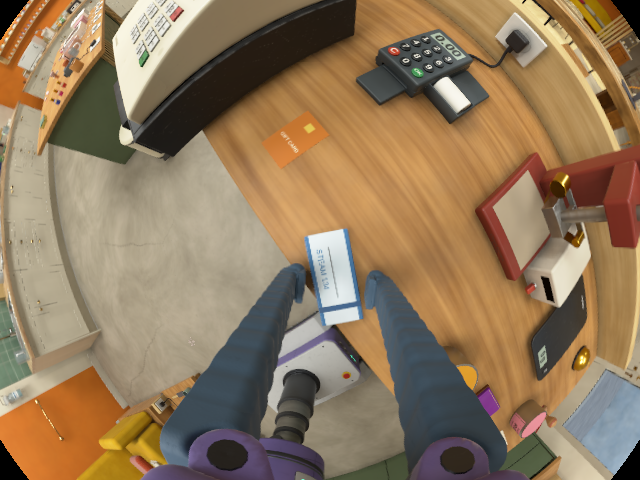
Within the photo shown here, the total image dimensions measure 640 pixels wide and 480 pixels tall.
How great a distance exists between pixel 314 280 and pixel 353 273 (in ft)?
0.176

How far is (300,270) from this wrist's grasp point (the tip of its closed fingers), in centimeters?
5.2

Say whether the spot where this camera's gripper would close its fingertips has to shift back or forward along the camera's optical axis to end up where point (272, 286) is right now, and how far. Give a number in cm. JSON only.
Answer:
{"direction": "back", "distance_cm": 9.6}

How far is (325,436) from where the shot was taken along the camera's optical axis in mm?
1269

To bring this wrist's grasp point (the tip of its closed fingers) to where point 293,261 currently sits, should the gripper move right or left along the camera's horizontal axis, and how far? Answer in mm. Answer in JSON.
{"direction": "left", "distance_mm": 57}

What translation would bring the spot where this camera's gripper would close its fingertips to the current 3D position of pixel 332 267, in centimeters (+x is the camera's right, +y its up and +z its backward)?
(-0.4, 2.3, -0.7)

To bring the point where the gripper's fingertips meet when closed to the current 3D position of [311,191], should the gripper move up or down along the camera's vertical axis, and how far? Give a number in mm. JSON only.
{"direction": "up", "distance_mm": 127}

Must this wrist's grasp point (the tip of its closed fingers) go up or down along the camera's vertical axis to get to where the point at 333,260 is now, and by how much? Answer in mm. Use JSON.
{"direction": "up", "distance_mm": 33}

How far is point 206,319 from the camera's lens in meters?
1.286

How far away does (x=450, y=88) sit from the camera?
247 millimetres

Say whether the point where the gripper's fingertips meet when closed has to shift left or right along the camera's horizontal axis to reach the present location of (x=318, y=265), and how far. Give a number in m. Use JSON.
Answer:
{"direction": "left", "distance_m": 0.022}

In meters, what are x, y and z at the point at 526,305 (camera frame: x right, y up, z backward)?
(0.385, -0.122, -0.287)

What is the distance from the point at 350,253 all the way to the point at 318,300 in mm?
78

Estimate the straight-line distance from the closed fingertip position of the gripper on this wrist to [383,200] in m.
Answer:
0.133

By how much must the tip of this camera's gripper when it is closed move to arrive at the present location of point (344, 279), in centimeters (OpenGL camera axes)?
(1.3, 0.7, -0.7)

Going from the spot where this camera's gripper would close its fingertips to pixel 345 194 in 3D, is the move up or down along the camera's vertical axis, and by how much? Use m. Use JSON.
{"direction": "up", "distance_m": 0.122}

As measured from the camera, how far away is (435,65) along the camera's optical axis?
0.245 meters

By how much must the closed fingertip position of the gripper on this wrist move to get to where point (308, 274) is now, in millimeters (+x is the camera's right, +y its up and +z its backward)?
(-36, 13, -15)

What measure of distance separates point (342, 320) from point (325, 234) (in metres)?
0.123

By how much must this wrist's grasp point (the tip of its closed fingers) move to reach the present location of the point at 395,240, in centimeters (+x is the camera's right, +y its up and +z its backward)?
(8.4, 6.0, -0.5)
